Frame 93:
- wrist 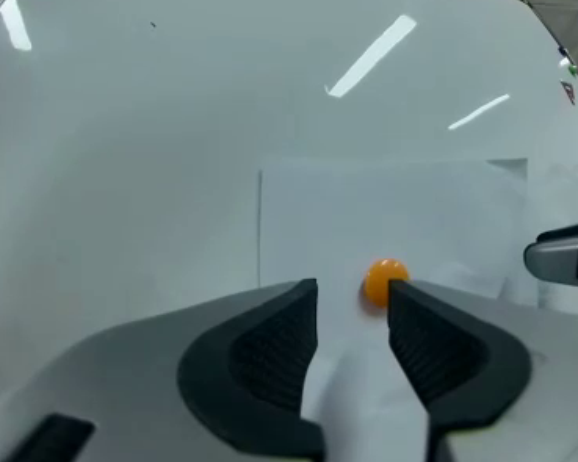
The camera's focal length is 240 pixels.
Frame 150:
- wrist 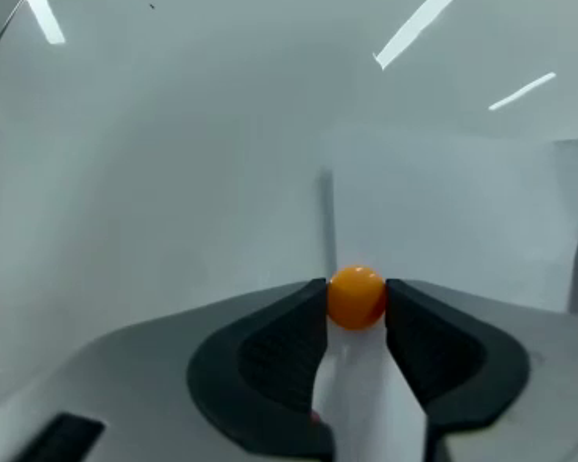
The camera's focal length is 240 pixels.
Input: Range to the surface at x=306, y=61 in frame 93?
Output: 167 millimetres.
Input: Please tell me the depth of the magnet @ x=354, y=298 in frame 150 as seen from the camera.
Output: 111 millimetres.
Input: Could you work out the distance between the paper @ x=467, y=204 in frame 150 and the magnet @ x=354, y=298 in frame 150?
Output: 90 millimetres.
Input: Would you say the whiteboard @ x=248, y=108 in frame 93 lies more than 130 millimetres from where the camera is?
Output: Yep.
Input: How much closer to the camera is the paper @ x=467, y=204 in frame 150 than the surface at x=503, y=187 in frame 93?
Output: 38 millimetres.
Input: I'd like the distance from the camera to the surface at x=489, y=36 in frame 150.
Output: 107 millimetres.
